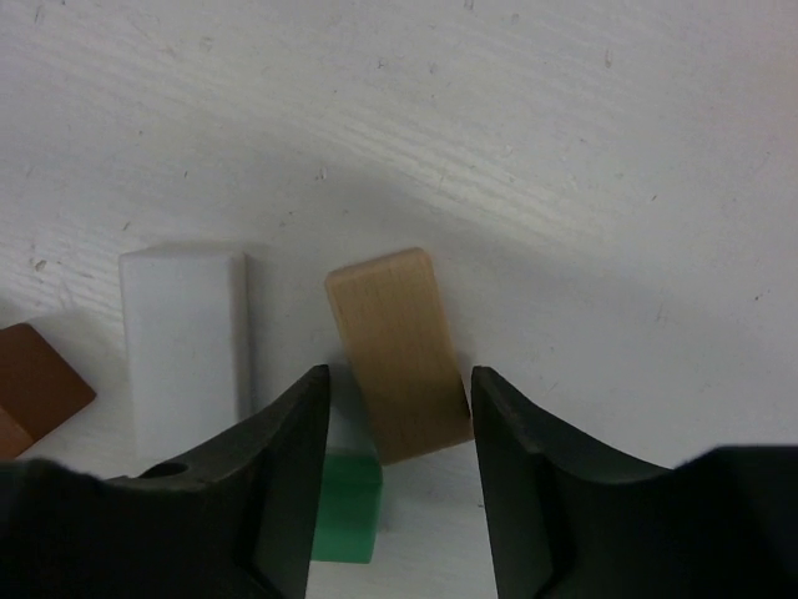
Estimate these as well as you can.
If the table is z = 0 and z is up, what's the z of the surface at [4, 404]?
It's 28 millimetres up.

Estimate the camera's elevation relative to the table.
The camera is at 148 millimetres.

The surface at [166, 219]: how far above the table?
Its height is 0 millimetres.

